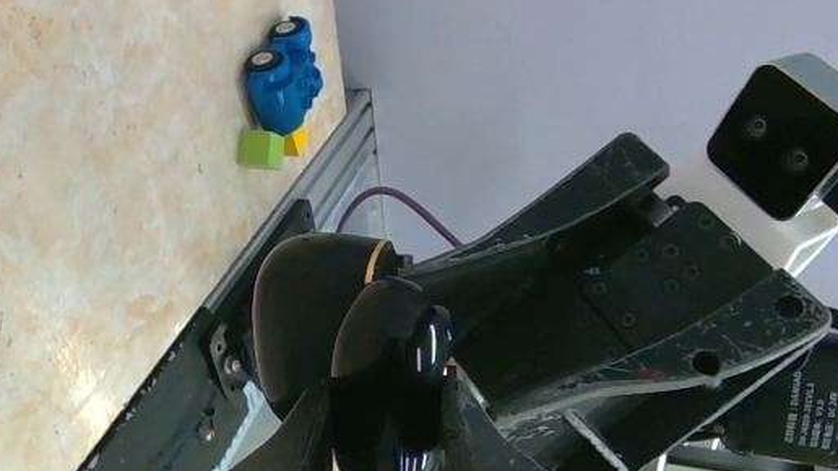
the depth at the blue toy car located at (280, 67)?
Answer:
0.514 metres.
